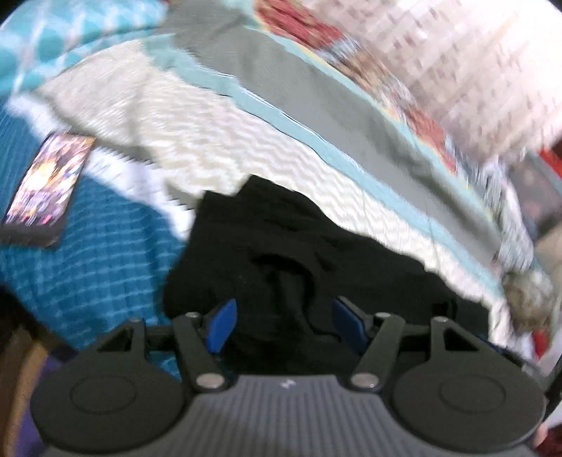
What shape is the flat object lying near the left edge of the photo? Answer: It is a long rectangle.
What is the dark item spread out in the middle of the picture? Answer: A crumpled piece of black cloth
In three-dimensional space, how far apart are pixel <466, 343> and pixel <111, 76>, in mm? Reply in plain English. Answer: 539 mm or so.
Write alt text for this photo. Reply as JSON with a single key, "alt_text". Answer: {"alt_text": "A robot gripper with blue tips over crumpled black fabric on a striped, patterned cover, with a flat dark rectangular object at the left."}
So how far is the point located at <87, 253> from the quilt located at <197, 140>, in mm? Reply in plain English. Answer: Estimated: 212 mm.
